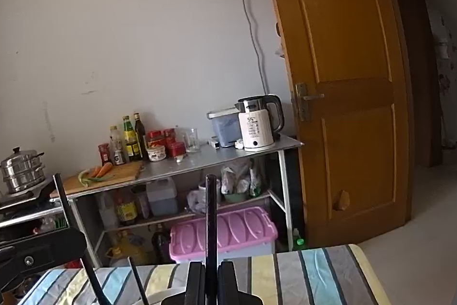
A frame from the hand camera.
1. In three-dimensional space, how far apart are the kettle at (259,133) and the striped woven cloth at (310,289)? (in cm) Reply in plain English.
Straight-line distance, the kettle at (259,133) to the striped woven cloth at (310,289): 95.7 centimeters.
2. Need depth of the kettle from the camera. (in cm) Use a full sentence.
The kettle lies at roughly 130.2 centimeters from the camera.
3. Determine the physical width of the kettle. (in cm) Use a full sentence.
The estimated width of the kettle is 20.6 centimeters.
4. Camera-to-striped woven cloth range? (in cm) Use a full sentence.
The range from the camera to the striped woven cloth is 45.5 centimeters.
